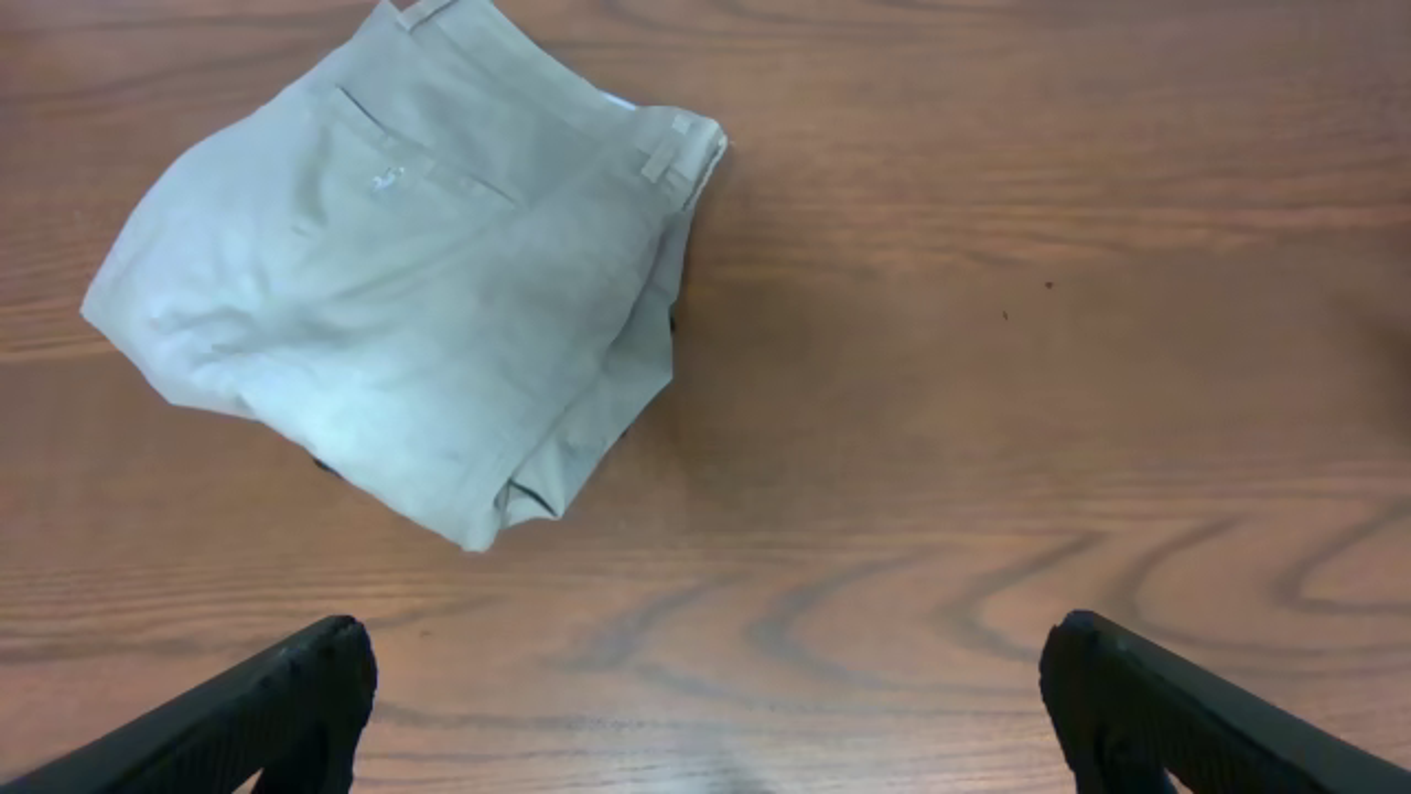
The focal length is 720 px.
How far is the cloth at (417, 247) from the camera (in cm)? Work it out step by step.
Physical size ≈ 26.6 cm
Edge pixels: (211, 139), (667, 380)
Size in pixels = √((667 − 211)² + (380 − 139)²) = 516 px
Distance from the camera = focal length × physical size / size in pixels = 720 × 26.6 / 516 = 37.1 cm
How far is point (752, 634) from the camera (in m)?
0.414
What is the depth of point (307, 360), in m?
0.327
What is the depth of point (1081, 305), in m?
0.468
